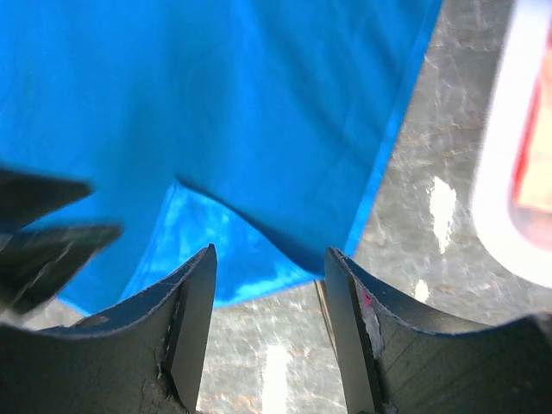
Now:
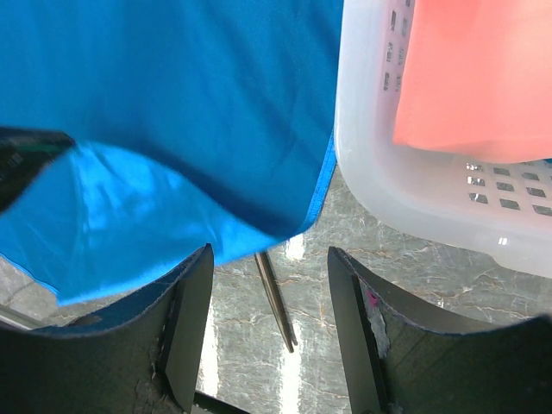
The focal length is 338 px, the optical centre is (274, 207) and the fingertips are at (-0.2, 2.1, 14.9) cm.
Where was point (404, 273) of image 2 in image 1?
[466, 308]
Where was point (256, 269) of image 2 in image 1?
[317, 304]
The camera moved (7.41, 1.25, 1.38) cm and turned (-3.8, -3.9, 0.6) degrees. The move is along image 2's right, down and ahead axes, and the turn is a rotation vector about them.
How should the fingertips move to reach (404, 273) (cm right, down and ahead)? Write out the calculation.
Same point in image 1: (466, 308)
Lens distortion: small
With the camera's turn undone = (466, 308) rotated by (3.8, 3.9, -0.6) degrees = (495, 286)
Shift in x = 495 - 404 = 91 px
Pixels from centre = 495 - 274 = 221 px
Depth = (focal length * move right - pixels from centre * move ahead) / shift = (338 * 7.41 - 221 * 1.38) / 91 = (2504.58 - 304.98) / 91 = 2199.6 / 91 = 24.2 cm
Right of the camera = (x - centre x) * depth / focal length = (404 - 274) * 24.2 / 338 = 9.3 cm
Down from the camera = (y - centre y) * depth / focal length = (273 - 207) * 24.2 / 338 = 4.7 cm
From the fingertips = (right, down, depth) - fingertips = (9.3, 4.7, 24.2) - (-0.2, 2.1, 14.9) = (9.5, 2.6, 9.3) cm
Between the fingers? no
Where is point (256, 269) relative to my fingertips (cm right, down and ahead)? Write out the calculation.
Same point in image 1: (317, 304)
Lens distortion: small
With the camera's turn undone = (317, 304) rotated by (3.8, 3.9, -0.6) degrees = (341, 281)
Shift in x = 341 - 256 = 85 px
Pixels from centre = 341 - 274 = 67 px
Depth = (focal length * move right - pixels from centre * move ahead) / shift = (338 * 7.41 - 67 * 1.38) / 85 = (2504.58 - 92.46) / 85 = 2412.12 / 85 = 28.4 cm
Right of the camera = (x - centre x) * depth / focal length = (256 - 274) * 28.4 / 338 = -1.5 cm
Down from the camera = (y - centre y) * depth / focal length = (269 - 207) * 28.4 / 338 = 5.2 cm
From the fingertips = (right, down, depth) - fingertips = (-1.5, 5.2, 28.4) - (-0.2, 2.1, 14.9) = (-1.3, 3.1, 13.5) cm
Between the fingers? no
